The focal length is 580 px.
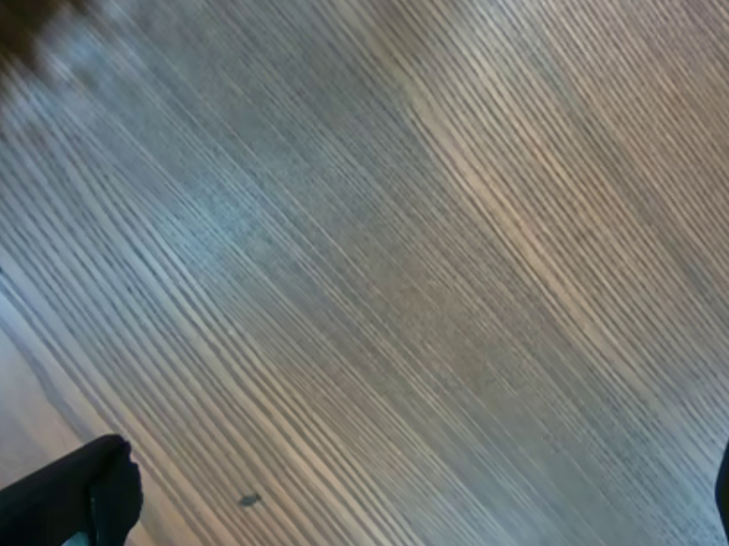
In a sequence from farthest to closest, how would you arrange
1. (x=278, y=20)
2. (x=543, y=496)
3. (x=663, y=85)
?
1. (x=543, y=496)
2. (x=278, y=20)
3. (x=663, y=85)

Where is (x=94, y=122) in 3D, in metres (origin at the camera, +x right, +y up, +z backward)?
(-0.116, 0.066, -0.264)

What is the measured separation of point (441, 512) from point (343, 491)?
0.049m

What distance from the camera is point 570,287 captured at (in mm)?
224

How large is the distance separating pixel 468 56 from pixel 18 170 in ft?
0.698

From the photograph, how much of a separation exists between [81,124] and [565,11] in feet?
0.681

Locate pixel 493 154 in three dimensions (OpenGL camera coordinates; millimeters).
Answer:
(50, 45, -218)

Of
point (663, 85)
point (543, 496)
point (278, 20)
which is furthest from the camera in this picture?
point (543, 496)

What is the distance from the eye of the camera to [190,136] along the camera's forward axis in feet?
0.831

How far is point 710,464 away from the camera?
229 millimetres

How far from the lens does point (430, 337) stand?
249mm

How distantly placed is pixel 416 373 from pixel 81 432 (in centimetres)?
18.9

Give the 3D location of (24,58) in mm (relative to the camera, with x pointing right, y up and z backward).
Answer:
(-146, 93, -265)

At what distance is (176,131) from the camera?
25.4cm

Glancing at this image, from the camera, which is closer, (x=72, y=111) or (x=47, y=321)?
(x=72, y=111)

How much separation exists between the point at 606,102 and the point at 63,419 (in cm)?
30.9

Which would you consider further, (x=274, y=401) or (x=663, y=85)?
(x=274, y=401)

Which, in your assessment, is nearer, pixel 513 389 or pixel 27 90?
pixel 513 389

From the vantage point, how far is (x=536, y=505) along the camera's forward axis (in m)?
0.259

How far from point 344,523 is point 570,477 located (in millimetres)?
115

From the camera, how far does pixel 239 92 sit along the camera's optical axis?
9.46 inches

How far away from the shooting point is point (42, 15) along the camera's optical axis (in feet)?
0.840

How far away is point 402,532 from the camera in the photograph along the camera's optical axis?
0.936 feet
